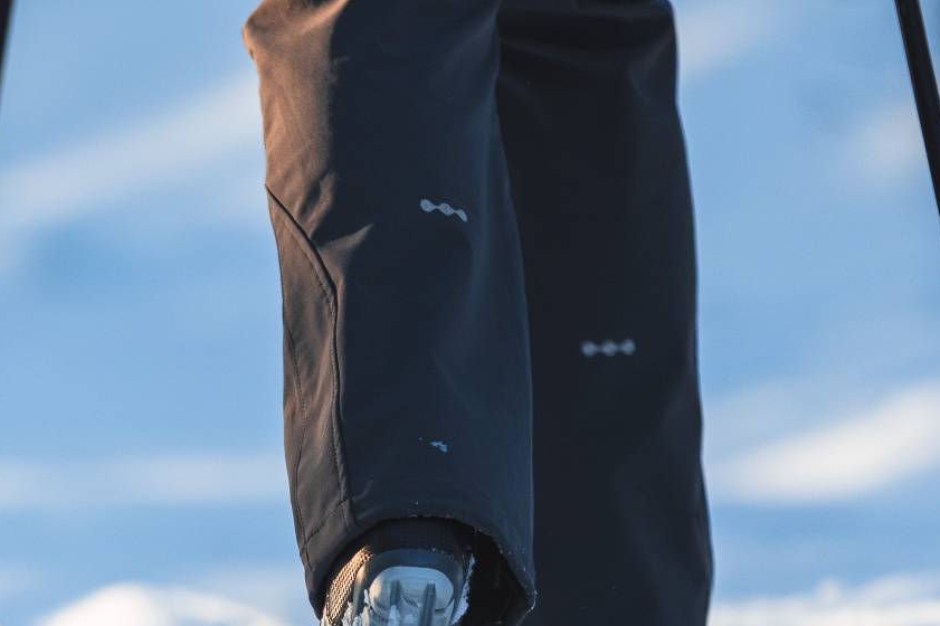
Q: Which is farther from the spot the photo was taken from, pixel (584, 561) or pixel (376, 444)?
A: Pixel (584, 561).
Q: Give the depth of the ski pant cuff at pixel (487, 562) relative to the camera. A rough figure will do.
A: About 2.2 meters.
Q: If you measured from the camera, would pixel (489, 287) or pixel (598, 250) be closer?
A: Pixel (489, 287).
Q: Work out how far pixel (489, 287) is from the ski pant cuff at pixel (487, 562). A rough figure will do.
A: About 0.2 meters.
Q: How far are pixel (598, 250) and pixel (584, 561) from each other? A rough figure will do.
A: About 0.3 meters.
